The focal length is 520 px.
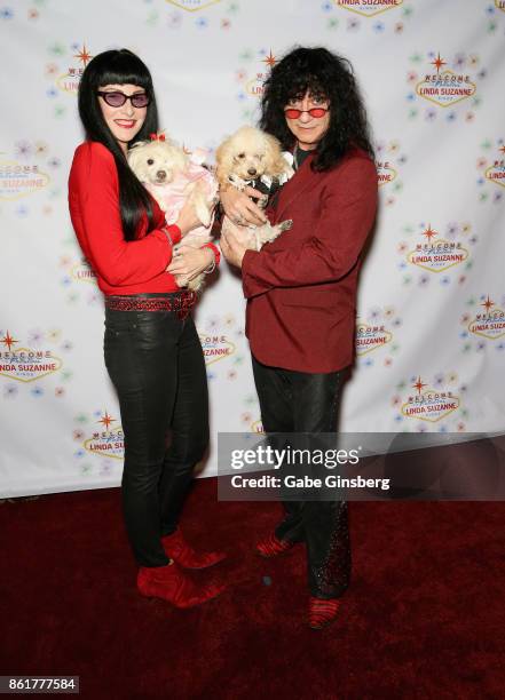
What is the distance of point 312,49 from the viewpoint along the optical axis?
179cm

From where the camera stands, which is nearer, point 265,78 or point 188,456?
point 188,456

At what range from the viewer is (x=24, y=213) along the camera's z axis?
2.47 metres

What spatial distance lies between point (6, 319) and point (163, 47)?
1513mm

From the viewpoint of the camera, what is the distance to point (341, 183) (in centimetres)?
163

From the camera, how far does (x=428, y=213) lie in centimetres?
289

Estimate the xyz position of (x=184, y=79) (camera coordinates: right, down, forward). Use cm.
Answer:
(-32, -129, 246)

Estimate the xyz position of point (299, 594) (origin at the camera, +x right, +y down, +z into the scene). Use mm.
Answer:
(189, 983, 2080)

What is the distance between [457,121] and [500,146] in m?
0.32

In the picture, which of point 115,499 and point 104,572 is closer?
point 104,572

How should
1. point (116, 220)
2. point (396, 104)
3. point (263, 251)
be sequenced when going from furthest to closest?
1. point (396, 104)
2. point (263, 251)
3. point (116, 220)

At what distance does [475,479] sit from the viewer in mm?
2869

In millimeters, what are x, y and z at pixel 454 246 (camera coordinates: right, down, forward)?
(1161, -597, 2982)

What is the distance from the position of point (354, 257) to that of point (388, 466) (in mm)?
1784

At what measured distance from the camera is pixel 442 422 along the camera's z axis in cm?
334

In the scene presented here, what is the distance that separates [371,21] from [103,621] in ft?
9.69

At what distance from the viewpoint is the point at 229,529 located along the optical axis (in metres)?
2.51

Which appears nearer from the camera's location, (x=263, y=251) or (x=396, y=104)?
(x=263, y=251)

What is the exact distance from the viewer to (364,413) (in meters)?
3.22

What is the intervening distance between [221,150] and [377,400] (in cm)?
187

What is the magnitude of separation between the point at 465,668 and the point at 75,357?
2.18 m

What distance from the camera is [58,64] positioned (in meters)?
2.32

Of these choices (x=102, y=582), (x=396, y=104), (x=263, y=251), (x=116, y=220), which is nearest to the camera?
(x=116, y=220)
